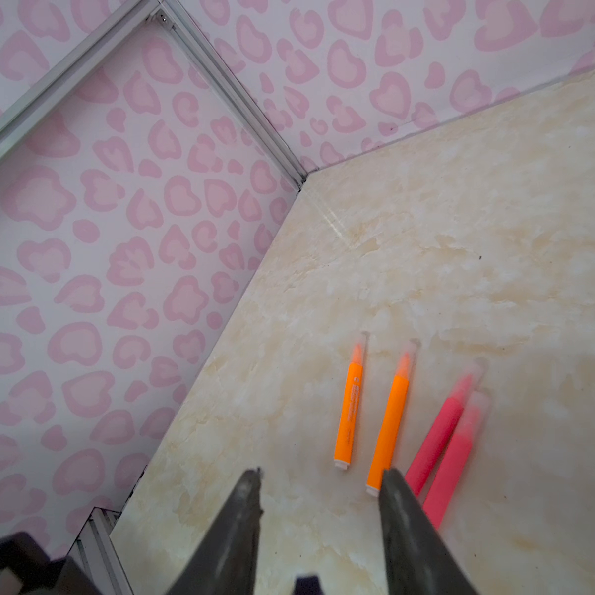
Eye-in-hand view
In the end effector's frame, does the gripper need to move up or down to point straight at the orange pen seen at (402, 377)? down
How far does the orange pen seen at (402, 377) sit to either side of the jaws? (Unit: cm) right: 8.3 centimeters
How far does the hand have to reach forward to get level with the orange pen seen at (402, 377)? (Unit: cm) roughly 19.0 centimeters
